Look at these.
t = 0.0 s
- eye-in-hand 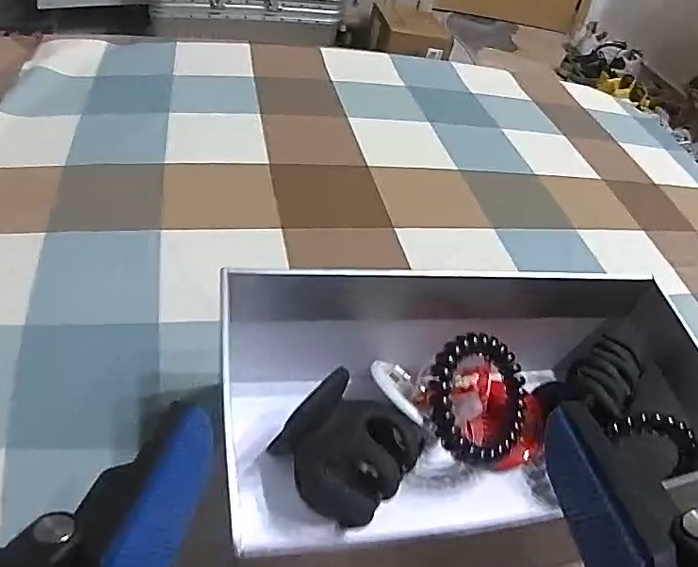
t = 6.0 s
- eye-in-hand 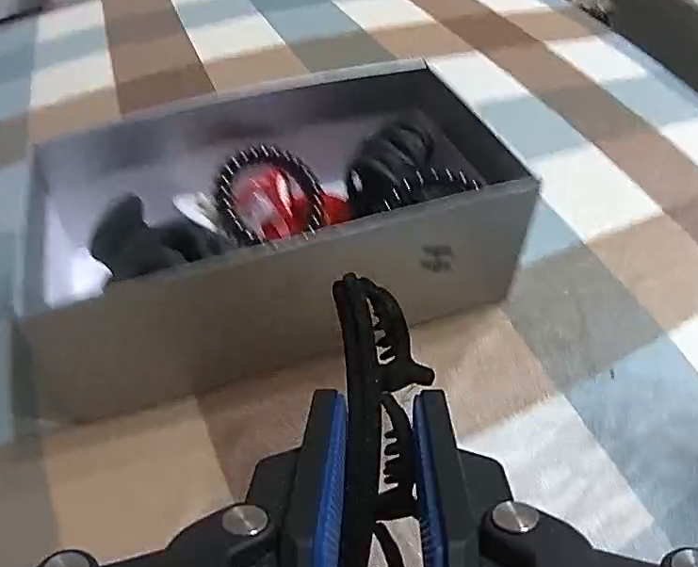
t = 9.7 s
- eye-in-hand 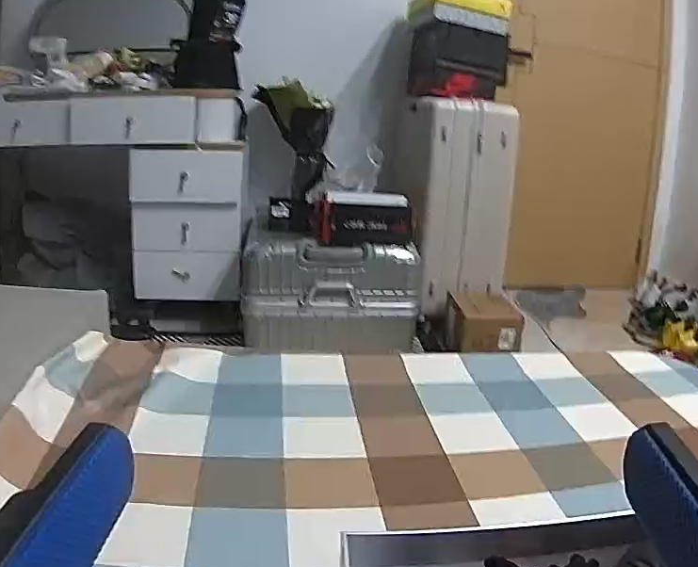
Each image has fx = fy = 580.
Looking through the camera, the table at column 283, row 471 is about 0.414 meters away.
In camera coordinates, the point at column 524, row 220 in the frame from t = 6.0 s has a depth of 0.208 meters.
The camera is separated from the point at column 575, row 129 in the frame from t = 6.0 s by 0.333 meters.
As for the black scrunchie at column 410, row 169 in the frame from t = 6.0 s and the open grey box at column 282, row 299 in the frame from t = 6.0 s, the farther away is the black scrunchie.
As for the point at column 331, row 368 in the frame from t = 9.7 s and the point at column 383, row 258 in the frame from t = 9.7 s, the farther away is the point at column 383, row 258 in the frame from t = 9.7 s.
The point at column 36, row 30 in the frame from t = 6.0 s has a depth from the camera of 0.442 meters.
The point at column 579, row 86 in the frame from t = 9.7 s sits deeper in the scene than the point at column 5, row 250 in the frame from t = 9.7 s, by 0.363 meters.
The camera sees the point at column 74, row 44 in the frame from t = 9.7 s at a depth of 1.818 meters.
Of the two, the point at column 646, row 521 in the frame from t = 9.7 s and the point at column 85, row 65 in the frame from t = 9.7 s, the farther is the point at column 85, row 65 in the frame from t = 9.7 s.
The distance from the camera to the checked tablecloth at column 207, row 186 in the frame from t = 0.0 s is 0.324 meters.
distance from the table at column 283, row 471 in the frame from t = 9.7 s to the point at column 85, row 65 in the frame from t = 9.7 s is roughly 1.660 meters
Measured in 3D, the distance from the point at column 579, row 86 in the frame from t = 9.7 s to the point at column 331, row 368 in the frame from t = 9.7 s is 2.053 meters.
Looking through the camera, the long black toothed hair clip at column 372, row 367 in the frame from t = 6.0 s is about 0.121 meters away.
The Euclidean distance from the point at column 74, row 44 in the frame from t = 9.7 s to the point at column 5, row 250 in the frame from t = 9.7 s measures 0.777 meters.
